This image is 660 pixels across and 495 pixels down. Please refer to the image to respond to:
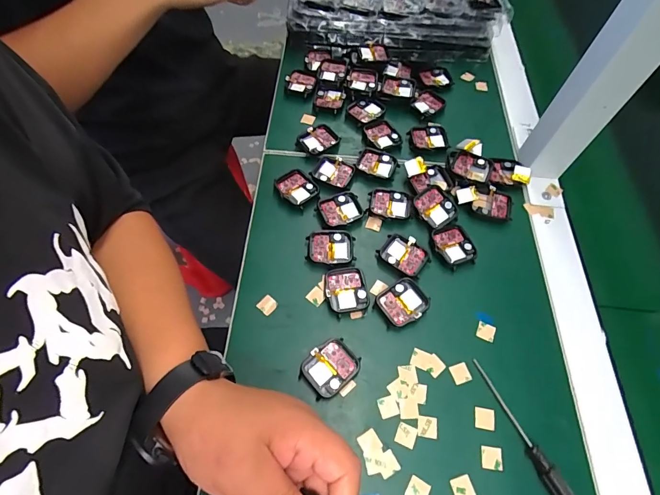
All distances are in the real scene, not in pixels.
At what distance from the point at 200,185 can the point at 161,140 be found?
0.299 feet

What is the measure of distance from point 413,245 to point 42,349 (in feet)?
0.989

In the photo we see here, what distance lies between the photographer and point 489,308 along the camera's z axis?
1.176 feet

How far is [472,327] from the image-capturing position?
34.9 cm

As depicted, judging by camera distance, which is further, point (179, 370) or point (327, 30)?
point (327, 30)

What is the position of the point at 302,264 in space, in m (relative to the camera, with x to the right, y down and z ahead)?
(-0.027, 0.017, 0.378)

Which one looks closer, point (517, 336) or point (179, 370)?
point (179, 370)

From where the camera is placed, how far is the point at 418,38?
0.518 metres

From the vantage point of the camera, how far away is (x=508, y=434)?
30.4cm

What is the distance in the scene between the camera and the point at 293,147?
44.3 centimetres

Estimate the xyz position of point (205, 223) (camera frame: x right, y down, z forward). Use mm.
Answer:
(-216, -42, 661)

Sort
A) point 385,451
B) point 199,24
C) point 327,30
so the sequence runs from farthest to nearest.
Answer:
point 199,24 > point 327,30 > point 385,451

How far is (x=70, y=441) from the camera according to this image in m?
0.226

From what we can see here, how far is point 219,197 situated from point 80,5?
32.5 cm

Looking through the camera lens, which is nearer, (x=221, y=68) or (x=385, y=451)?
(x=385, y=451)

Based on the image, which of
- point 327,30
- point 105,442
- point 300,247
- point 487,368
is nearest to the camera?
point 105,442

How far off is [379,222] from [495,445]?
22.4 cm

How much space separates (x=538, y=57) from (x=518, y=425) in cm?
103.2

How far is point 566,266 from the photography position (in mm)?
385

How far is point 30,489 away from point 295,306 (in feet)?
0.693

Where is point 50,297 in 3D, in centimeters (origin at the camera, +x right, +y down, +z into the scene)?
(-15.6, 2.8, 21.1)

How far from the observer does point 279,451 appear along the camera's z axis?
0.232 metres

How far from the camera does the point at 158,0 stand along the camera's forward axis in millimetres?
376
